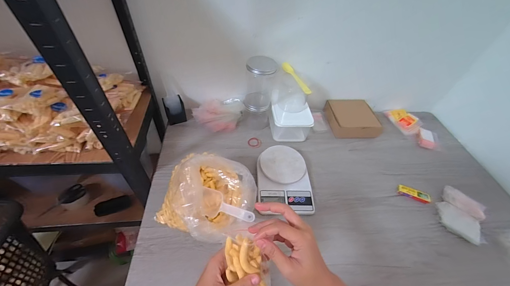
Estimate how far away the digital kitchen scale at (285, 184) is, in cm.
63.2
